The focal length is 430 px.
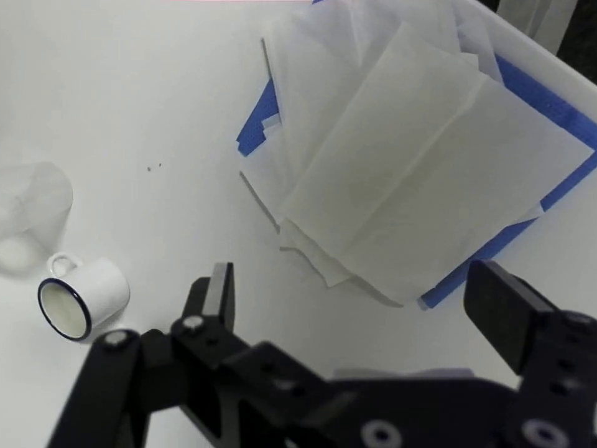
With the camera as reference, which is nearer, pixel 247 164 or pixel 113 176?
pixel 247 164

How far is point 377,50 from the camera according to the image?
343 millimetres

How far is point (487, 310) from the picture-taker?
5.90 inches

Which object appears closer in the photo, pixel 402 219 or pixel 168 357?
pixel 168 357

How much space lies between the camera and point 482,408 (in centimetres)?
8.2

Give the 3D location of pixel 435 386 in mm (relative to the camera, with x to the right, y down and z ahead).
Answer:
(27, 32, 87)

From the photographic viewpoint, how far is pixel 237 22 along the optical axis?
1.270 feet

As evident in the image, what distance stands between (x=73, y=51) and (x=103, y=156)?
0.404ft

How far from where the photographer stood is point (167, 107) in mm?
448

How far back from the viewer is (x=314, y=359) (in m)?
0.50

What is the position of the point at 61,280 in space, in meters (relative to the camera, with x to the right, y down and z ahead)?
(-0.296, 0.070, 0.510)

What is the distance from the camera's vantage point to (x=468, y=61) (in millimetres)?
329

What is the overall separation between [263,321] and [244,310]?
0.03m

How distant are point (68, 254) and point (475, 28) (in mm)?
534

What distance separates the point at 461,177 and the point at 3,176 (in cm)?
50.7

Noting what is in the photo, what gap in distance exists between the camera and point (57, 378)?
529 millimetres

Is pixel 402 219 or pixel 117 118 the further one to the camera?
pixel 117 118
